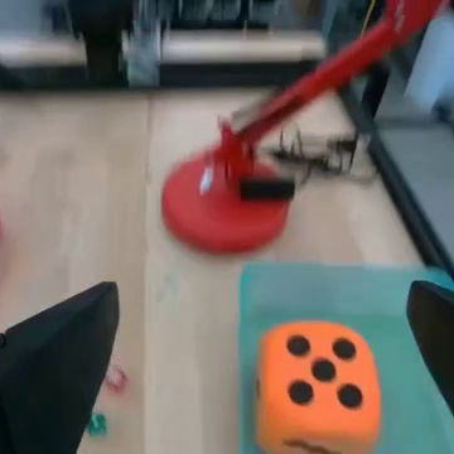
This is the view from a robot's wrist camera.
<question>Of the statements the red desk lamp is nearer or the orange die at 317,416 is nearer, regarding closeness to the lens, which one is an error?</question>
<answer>the red desk lamp is nearer</answer>
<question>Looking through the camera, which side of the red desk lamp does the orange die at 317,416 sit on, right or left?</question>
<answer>right</answer>
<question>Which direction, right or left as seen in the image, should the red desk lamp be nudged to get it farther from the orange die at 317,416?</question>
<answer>left</answer>
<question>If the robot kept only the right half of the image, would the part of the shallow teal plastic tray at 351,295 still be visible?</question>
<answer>yes</answer>
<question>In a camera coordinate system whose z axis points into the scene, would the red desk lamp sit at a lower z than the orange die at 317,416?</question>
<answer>no</answer>
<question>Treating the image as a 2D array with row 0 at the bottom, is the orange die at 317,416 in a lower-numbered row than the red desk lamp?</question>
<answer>yes</answer>
